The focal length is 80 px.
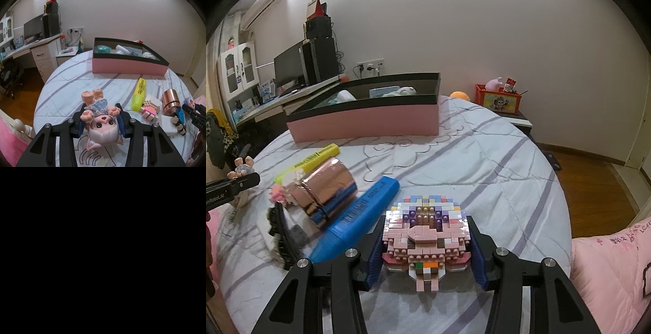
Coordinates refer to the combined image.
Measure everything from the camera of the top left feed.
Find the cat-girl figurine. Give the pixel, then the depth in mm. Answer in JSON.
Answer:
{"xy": [102, 124], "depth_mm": 78}

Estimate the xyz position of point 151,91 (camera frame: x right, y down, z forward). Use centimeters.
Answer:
(12.8, 2.1, 18.3)

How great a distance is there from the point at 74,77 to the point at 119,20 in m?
1.327

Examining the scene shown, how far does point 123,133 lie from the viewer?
63 millimetres

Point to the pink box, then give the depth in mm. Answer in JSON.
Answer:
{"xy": [128, 65], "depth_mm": 216}

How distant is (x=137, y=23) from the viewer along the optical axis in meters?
1.005

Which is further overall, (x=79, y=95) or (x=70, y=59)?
(x=70, y=59)

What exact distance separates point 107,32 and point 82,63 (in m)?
1.173

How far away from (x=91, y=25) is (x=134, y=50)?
43.71 inches

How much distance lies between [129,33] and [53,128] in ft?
4.954

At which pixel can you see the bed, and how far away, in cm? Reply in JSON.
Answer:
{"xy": [61, 85], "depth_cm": 17.4}

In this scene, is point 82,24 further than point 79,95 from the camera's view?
Yes

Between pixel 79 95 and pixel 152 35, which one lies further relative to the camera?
pixel 152 35

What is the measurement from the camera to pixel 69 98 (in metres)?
0.149

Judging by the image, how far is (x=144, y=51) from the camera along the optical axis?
380mm

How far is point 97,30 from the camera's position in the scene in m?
1.092

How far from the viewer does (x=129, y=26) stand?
3.445 feet

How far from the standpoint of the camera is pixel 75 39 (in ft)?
3.794

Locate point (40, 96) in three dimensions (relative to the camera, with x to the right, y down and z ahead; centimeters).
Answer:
(-14.8, 3.1, 14.4)

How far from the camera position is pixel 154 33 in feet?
3.620
